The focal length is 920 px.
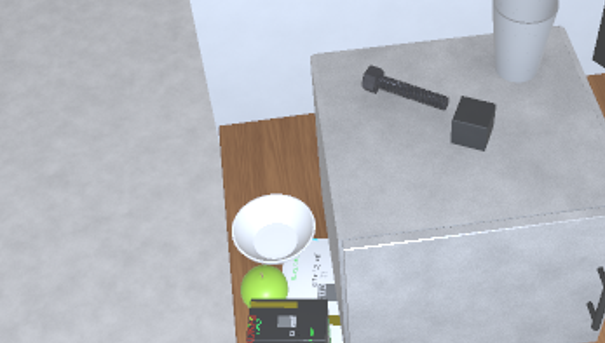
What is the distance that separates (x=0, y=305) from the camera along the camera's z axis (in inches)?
95.88

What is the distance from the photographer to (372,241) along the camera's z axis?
41.59 inches

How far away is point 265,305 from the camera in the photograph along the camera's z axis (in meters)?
1.180

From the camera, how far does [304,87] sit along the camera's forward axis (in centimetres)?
164.6

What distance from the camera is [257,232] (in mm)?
1451

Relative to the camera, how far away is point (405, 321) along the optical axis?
1190mm

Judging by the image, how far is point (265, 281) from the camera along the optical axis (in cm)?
132.4
